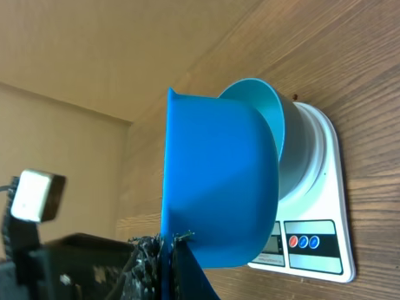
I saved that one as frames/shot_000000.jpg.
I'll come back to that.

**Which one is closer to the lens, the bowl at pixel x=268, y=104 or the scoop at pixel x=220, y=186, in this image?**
the scoop

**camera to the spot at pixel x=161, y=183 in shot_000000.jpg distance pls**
73.4cm

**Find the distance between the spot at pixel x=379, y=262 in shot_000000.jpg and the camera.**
28.8cm

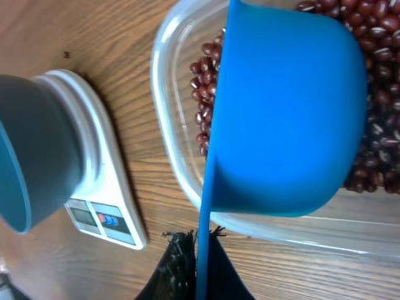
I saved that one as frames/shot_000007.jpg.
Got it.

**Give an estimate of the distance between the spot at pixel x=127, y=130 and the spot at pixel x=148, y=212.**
9.5cm

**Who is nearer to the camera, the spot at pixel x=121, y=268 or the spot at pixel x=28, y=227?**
the spot at pixel x=28, y=227

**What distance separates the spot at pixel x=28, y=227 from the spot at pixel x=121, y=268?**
17.8cm

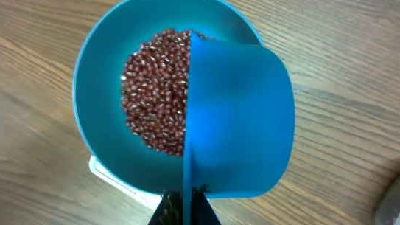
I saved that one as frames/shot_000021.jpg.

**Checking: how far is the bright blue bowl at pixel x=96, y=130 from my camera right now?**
21.5cm

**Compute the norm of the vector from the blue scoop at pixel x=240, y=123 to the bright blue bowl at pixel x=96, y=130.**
16.0cm

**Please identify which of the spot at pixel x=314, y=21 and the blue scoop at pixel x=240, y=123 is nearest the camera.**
the blue scoop at pixel x=240, y=123

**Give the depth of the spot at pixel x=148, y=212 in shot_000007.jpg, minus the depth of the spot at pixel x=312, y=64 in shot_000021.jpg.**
4.1cm

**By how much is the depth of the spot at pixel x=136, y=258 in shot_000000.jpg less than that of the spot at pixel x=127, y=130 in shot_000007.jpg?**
20.8cm

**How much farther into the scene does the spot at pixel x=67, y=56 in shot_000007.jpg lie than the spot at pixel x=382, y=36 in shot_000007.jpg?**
20.6cm

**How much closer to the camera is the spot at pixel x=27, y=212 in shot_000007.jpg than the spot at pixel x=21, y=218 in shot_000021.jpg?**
10.4cm

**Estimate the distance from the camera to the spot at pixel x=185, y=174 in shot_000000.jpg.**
10.0cm

